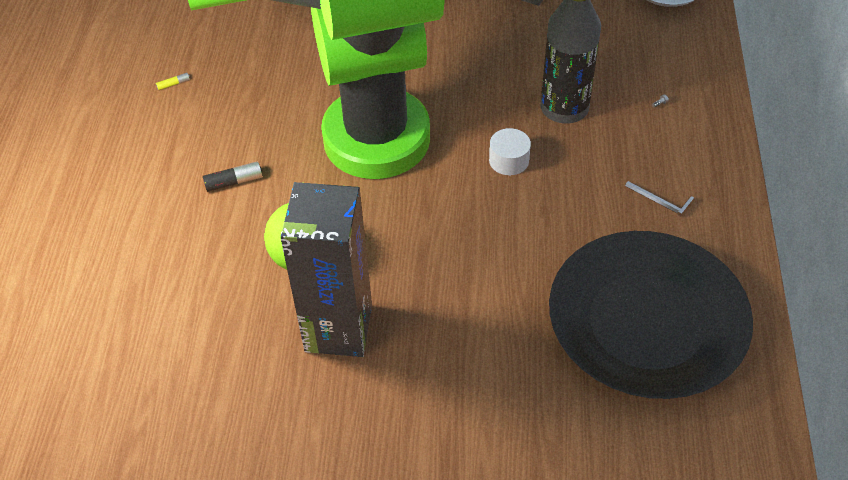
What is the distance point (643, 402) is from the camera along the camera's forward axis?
1.09m

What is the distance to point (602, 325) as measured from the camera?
1.15 metres

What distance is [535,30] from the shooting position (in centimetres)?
144.9

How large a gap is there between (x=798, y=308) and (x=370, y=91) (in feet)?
2.76

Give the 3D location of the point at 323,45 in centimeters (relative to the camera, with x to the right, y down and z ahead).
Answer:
(-11.0, -21.4, 114.5)

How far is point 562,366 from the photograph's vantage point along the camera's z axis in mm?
1119

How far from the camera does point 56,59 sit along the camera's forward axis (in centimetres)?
143.3

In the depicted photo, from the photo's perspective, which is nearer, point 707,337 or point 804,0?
point 707,337

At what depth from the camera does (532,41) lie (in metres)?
1.44

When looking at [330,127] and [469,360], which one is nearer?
[469,360]

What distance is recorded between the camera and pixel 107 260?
4.000 feet

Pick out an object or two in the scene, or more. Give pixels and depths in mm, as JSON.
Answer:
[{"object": "cylinder", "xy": [509, 151], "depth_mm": 1269}]

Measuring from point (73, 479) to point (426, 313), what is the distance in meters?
0.41

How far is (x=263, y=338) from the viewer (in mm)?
1149

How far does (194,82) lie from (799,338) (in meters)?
1.00

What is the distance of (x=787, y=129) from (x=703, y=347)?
762mm

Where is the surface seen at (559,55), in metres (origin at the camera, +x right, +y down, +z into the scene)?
(0.163, -0.222, 1.255)

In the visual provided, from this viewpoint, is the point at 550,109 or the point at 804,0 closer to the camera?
the point at 550,109
